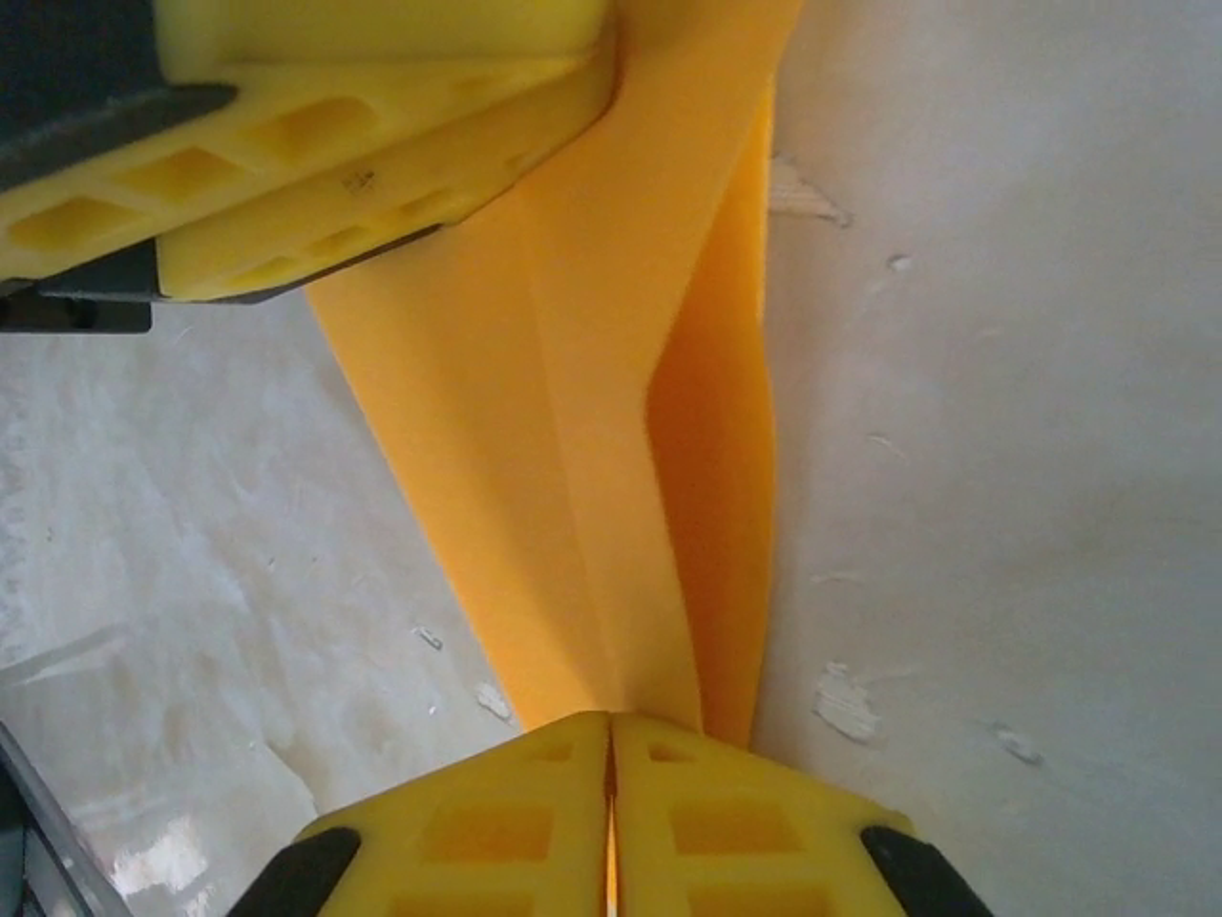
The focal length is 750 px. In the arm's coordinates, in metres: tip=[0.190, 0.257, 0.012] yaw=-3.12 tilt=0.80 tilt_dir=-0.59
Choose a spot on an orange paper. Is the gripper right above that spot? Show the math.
Orange paper: pixel (573, 440)
Where the gripper would land: (634, 741)
Gap right in the picture: about -0.005 m
Gap up in the picture: about 0.039 m
Picture right, in the arm's axes = (cos(yaw), sin(yaw)) = (cos(-3.12), sin(-3.12)) = (-1.000, -0.022)
Picture up, in the arm's axes = (-sin(yaw), cos(yaw)) = (0.022, -1.000)
Move = gap right * picture right + gap up * picture up = -0.005 * (-1.000, -0.022) + 0.039 * (0.022, -1.000) = (0.006, -0.039) m
New position = tip + move = (0.190, 0.257) + (0.006, -0.039) = (0.196, 0.218) m
Length of the move = sqrt(0.006^2 + (-0.039)^2) = 0.039 m
Lined up (within 0.02 m)? 0.039 >= 0.02, so no
